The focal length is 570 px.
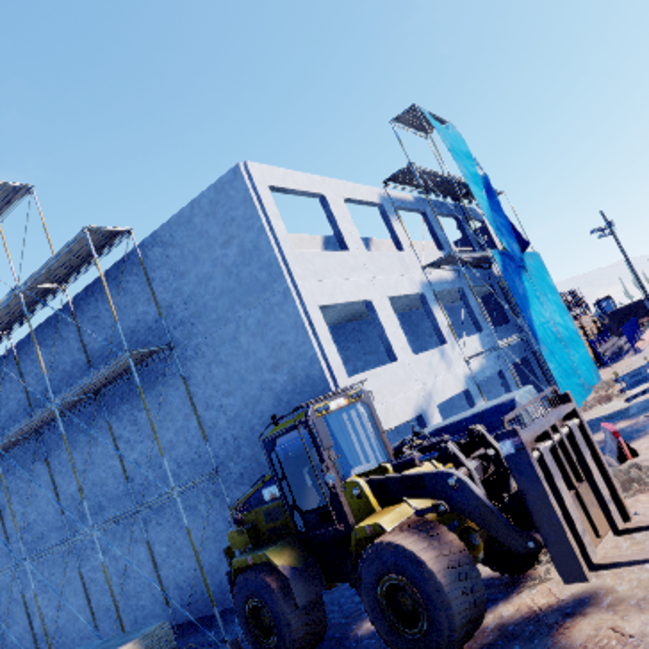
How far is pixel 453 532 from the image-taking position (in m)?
9.77

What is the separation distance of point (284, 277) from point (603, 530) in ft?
34.0

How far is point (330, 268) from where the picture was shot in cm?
1776

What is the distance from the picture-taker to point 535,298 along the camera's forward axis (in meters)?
27.0

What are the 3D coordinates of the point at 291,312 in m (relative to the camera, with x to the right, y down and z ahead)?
(-0.82, -0.38, 16.15)

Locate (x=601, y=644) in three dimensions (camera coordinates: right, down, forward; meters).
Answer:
(3.48, 3.96, 7.12)

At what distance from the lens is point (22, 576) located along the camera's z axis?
1001 inches

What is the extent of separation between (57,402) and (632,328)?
34.2 meters

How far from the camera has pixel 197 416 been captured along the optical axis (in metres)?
17.8

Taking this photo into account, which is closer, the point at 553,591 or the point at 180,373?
the point at 553,591

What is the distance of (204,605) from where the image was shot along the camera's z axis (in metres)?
19.3

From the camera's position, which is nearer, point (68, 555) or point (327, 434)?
point (327, 434)

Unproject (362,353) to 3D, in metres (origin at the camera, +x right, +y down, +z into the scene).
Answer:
(1.76, 1.17, 24.47)

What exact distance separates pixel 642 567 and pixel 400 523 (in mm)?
3722

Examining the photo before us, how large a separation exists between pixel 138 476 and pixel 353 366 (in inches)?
339

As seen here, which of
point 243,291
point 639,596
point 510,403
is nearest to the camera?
point 639,596

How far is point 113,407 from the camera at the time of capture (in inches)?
833

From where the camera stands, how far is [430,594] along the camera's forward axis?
8.29 meters

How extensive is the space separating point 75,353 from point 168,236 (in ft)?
21.1

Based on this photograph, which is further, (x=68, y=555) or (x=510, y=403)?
(x=68, y=555)

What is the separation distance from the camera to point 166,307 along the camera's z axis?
752 inches

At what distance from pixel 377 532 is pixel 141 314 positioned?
13139mm

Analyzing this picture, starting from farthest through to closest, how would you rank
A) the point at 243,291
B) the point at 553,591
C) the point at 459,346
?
the point at 459,346, the point at 243,291, the point at 553,591
